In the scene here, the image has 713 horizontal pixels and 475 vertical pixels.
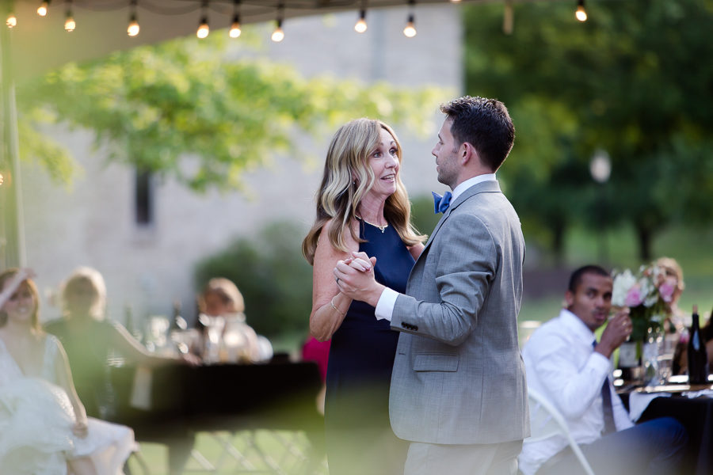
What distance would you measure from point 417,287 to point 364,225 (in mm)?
844

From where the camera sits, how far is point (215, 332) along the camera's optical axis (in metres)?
15.1

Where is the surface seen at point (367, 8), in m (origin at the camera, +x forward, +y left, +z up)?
(13.00, -0.08, 1.70)

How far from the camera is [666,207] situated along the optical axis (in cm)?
5655

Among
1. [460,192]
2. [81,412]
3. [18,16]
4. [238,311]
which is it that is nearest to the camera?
[460,192]

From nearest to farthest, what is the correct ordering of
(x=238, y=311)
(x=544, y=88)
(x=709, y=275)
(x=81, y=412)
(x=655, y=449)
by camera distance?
(x=655, y=449) → (x=81, y=412) → (x=238, y=311) → (x=544, y=88) → (x=709, y=275)

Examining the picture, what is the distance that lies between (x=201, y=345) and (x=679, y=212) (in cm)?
4375

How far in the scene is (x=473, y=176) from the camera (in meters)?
6.02

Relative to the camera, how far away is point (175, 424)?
13.3 metres

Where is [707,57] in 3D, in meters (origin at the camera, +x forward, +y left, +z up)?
(42.81, -8.56, 4.39)

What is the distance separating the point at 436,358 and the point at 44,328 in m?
7.75

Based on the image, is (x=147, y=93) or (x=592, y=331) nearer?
(x=592, y=331)

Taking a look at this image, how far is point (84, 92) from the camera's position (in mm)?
22184

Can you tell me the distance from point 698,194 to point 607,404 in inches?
1816

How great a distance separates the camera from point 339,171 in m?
6.76

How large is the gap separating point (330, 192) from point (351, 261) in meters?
0.93

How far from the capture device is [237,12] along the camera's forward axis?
518 inches

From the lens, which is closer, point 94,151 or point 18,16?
point 18,16

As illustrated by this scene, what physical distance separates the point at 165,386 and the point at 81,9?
2.86 m

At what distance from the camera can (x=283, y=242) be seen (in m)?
40.2

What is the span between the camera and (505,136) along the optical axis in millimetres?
6003

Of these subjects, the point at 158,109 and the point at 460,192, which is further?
the point at 158,109

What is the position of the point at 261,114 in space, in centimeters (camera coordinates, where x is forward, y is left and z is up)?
(2547, 138, 179)
